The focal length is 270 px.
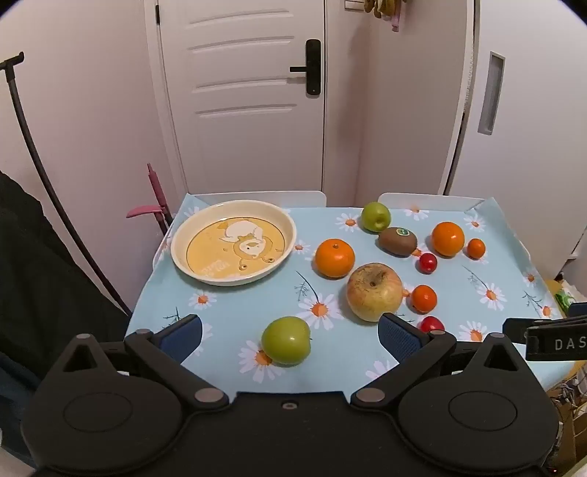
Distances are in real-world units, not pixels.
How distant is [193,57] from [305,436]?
1401 millimetres

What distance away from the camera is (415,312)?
0.35 m

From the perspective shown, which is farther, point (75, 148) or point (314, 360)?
point (75, 148)

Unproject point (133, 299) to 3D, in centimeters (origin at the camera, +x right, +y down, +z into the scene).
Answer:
(-67.0, 19.3, 102.2)

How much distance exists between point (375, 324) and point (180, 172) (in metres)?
1.38

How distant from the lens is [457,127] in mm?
465

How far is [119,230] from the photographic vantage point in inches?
36.19

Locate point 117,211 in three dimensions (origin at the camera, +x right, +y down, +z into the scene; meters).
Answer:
(-0.672, -0.166, 0.904)

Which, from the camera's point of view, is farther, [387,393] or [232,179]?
[232,179]

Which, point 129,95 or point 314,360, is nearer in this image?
point 314,360

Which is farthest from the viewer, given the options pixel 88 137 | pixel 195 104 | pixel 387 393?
pixel 195 104

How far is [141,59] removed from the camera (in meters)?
0.86

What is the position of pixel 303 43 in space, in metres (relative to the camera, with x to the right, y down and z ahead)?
(0.054, -0.929, 0.949)

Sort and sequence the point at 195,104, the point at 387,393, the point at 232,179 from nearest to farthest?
the point at 387,393
the point at 195,104
the point at 232,179

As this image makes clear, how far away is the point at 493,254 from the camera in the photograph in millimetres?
427

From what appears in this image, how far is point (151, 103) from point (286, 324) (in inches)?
50.88

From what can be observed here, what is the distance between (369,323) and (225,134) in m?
1.22

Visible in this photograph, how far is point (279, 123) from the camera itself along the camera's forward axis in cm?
122.0

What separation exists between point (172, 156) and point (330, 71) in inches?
35.85

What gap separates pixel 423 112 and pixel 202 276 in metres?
0.66

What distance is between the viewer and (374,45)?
0.84m

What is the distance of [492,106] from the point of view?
0.42 meters

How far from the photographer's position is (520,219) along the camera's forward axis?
619 millimetres
